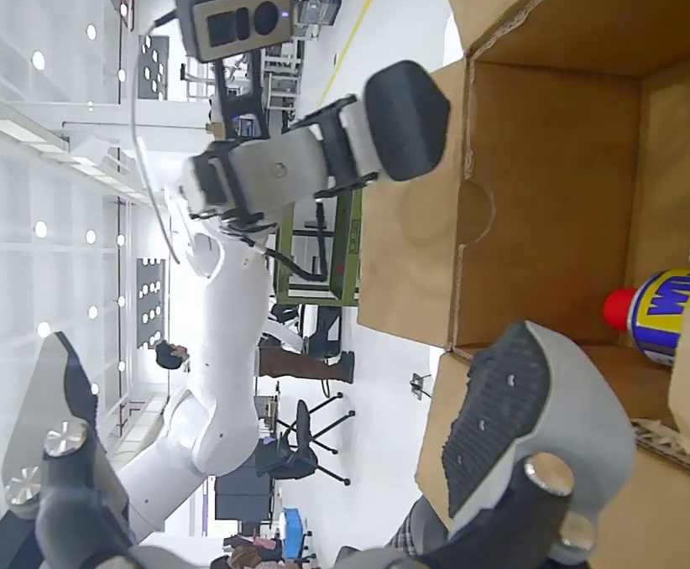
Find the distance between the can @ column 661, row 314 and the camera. 268 millimeters
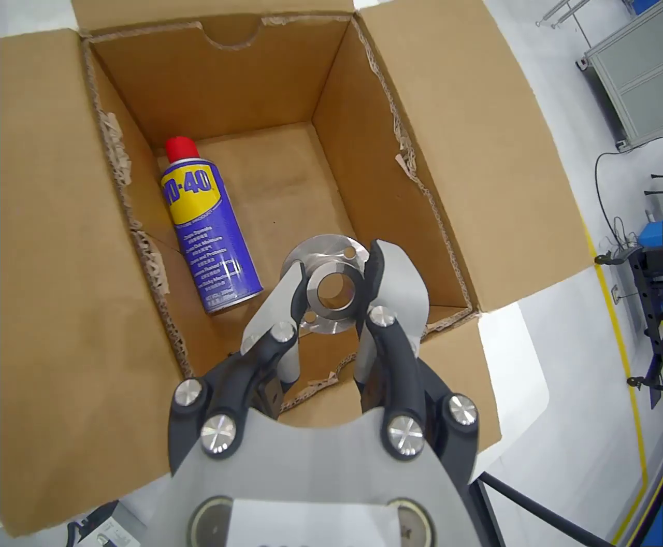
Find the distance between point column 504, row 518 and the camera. 1124 millimeters
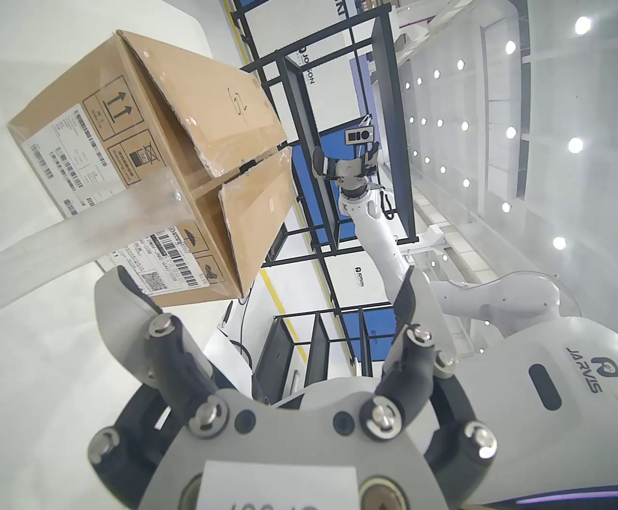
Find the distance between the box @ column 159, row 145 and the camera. 175 millimeters
